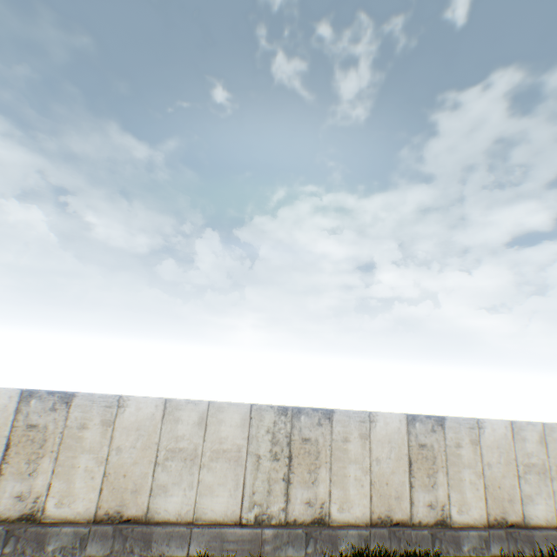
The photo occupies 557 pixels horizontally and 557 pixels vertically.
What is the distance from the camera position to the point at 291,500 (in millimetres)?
7719

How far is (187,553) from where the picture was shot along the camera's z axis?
7059 mm

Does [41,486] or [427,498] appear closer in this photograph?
[41,486]

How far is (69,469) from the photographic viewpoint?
716 cm

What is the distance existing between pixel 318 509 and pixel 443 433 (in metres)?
4.48

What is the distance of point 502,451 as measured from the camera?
29.3 ft

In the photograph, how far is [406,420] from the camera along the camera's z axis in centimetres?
872

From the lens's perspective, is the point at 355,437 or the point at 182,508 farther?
the point at 355,437

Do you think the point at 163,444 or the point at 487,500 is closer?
the point at 163,444

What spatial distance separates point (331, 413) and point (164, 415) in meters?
4.82

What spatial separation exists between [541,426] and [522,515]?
2772mm

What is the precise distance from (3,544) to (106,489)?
2314mm

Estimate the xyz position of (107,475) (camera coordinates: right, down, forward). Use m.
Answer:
(-4.45, 5.13, 7.24)

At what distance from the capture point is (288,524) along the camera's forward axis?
7.57 m

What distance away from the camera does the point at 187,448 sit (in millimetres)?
7660

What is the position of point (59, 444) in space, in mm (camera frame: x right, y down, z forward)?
(-5704, 4321, 7258)

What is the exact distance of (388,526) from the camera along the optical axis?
25.9ft

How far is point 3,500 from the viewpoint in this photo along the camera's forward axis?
22.3ft

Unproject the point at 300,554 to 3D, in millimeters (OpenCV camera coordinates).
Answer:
(590, 7345, 7402)

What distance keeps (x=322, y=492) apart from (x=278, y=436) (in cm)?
194

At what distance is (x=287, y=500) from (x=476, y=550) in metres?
5.75
